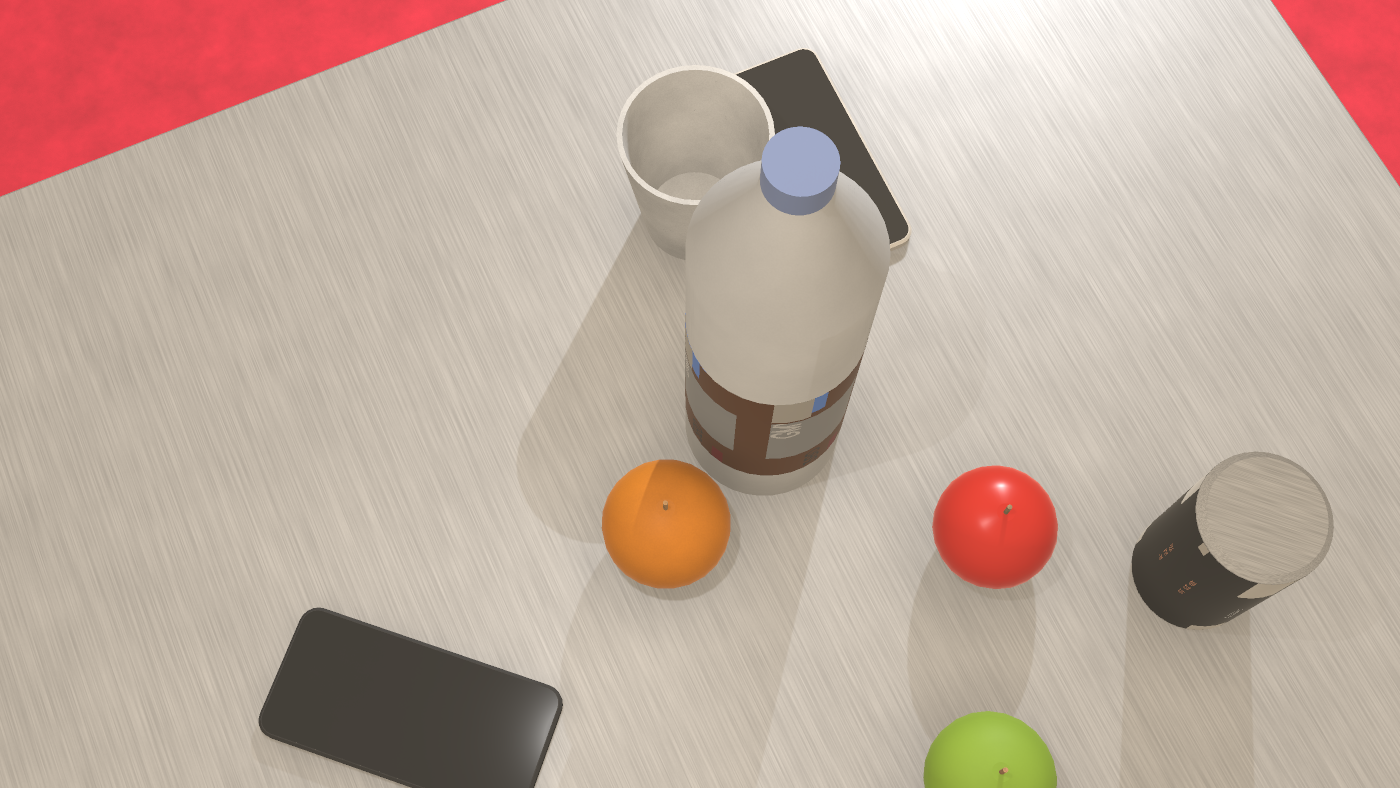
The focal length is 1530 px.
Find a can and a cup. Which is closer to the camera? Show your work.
Can: pixel (1232, 541), depth ≈ 73.0 cm
Cup: pixel (687, 143), depth ≈ 90.0 cm
Compare the depths: 73.0 < 90.0
Closer to the camera: can
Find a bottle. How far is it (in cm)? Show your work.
Position in the image: (778, 312)
Endpoints: (685, 282), (867, 337)
Apparent span = √((867 - 685)² + (337 - 282)²) = 190 px
True span ≈ 8.5 cm
Depth = focal length × true span / apparent span = 1530 × 8.5 / 190 = 68.4 cm
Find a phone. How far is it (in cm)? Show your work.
Position in the image: (407, 708)
Endpoints: (279, 667), (544, 758)
Apparent span = √((544 - 279)² + (758 - 667)²) = 280 px
True span ≈ 15.1 cm
Depth = focal length × true span / apparent span = 1530 × 15.1 / 280 = 82.5 cm
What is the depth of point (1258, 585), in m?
0.73
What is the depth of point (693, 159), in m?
0.91
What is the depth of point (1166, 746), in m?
0.82
